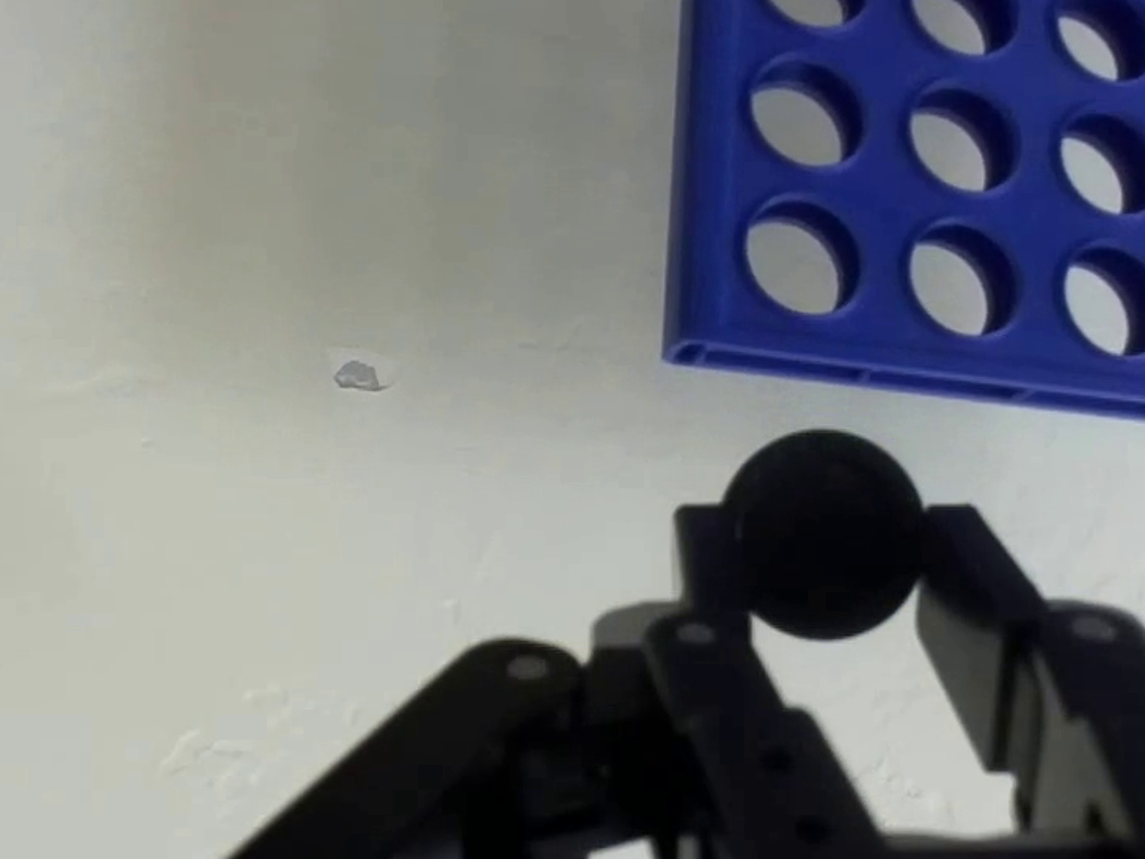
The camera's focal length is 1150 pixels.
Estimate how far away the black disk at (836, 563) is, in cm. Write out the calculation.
Actual span ≈ 3.0 cm
Edge pixels: (804, 432), (854, 635)
Span in pixels = √((854 - 804)² + (635 - 432)²) = 209 px
Depth = focal length × actual span / span in pixels = 1150 × 3.0 / 209 = 16.5 cm
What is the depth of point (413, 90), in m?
0.339
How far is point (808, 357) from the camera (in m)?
0.215
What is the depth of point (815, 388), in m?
0.359
